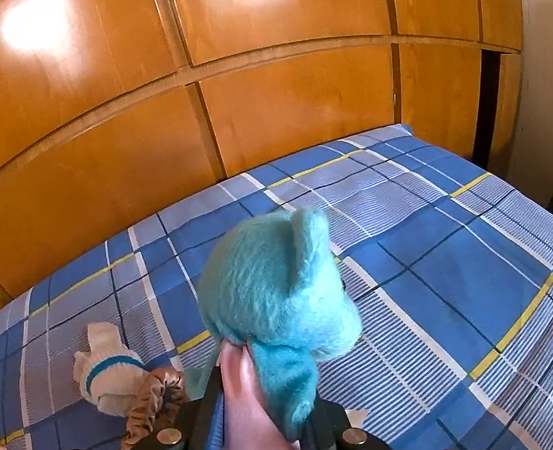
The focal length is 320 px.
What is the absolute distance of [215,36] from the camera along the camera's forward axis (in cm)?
34.5

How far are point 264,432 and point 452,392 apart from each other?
150 mm

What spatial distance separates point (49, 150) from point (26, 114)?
5.6cm

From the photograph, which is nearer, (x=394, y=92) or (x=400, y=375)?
(x=400, y=375)

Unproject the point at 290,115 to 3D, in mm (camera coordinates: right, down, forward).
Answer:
(22, -163, 449)

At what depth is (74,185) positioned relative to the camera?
334 mm

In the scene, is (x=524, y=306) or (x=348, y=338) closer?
(x=348, y=338)

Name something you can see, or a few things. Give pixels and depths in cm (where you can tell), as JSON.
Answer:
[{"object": "bed", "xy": [473, 292], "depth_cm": 21.9}, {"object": "pink dress", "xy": [254, 446], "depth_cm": 7.6}, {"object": "brown scrunchie", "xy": [152, 406], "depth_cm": 15.2}, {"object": "teal band", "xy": [105, 365]}]

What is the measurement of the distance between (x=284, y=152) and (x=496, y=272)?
0.335 meters

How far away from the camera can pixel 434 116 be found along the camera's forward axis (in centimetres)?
60.4

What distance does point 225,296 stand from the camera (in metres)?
0.099

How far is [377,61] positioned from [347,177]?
0.873ft

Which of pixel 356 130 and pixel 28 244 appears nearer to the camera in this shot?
pixel 28 244

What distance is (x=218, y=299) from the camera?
0.101 metres

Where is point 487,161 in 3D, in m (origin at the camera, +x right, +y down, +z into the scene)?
(0.594, -0.215, 0.749)

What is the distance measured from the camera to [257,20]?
0.357 metres

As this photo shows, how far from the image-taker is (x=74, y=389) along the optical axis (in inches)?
7.86

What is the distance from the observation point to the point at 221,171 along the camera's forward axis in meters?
0.436
